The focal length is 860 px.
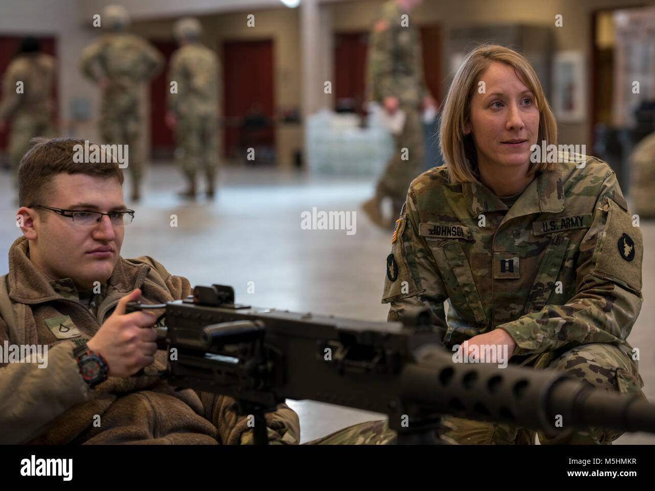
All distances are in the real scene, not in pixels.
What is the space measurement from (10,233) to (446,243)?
6.31 meters

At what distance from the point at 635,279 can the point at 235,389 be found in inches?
43.7

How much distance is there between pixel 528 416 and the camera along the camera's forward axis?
109cm

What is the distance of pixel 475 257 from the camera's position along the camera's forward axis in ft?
7.36

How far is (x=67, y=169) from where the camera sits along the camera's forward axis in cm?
180

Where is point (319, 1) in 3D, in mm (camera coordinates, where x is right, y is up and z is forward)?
(-156, 4506, 15891)

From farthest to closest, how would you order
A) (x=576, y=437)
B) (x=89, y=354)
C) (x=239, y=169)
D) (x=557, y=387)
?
1. (x=239, y=169)
2. (x=576, y=437)
3. (x=89, y=354)
4. (x=557, y=387)

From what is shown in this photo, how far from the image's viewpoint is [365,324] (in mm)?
1268

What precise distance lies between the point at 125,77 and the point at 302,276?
5463 millimetres

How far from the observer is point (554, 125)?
2.20 m

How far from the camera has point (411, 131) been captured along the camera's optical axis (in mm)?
7757

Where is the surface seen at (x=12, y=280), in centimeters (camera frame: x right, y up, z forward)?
(-65, -7, 177)

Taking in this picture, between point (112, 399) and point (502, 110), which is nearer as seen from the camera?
point (112, 399)

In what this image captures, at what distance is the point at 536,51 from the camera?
1406 cm

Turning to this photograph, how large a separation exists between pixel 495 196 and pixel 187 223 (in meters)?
6.62

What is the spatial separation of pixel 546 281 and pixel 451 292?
253mm

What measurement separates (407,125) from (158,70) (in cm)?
410

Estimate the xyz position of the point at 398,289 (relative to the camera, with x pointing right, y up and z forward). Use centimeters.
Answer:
(19, -11, 225)

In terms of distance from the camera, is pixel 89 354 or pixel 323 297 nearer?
pixel 89 354

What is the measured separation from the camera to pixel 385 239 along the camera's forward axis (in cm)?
760

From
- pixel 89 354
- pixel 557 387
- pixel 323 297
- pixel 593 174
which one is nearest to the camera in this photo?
pixel 557 387

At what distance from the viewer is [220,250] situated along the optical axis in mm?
6786

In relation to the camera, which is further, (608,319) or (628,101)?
(628,101)
